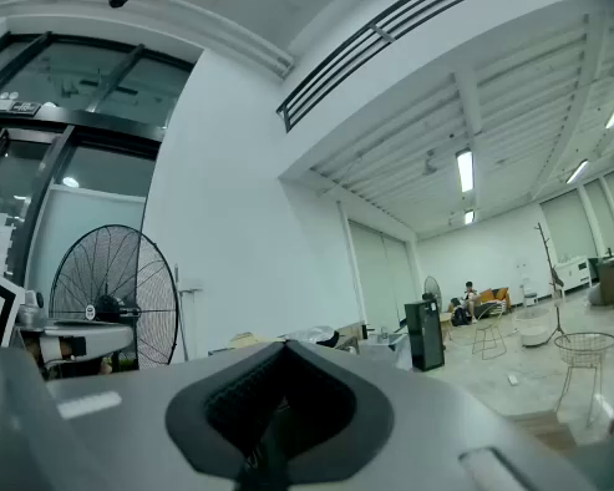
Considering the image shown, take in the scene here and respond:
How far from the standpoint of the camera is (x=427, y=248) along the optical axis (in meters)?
5.244

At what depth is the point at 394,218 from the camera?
421.2 cm

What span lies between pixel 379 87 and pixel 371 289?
2767mm

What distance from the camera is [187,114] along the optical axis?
4.436ft

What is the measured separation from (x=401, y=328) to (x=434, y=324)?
4.278 ft

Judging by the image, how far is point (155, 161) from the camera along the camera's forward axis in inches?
52.87

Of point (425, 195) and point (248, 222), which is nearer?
point (248, 222)

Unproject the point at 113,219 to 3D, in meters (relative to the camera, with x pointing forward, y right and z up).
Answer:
(1.005, -1.446, 0.212)

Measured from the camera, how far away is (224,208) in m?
1.398

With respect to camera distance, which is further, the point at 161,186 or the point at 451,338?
the point at 451,338

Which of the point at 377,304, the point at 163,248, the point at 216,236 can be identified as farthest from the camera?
the point at 377,304

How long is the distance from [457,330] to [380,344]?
3436 millimetres

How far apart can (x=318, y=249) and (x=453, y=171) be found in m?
2.573

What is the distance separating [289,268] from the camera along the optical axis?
5.591ft

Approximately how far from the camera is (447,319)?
343.8 centimetres

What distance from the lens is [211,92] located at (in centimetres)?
162.2

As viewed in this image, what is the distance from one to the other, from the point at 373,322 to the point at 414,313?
0.651 metres

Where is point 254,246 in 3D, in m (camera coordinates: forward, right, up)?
(1.503, -0.427, -0.003)

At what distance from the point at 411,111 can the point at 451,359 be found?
131.97 inches

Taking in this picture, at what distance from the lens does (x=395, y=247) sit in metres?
4.587

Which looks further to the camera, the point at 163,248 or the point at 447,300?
the point at 447,300

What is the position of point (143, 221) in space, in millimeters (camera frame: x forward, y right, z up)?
(939, -1023, 165)

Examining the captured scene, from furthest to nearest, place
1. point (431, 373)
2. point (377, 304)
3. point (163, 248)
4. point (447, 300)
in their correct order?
point (447, 300) > point (377, 304) > point (431, 373) > point (163, 248)
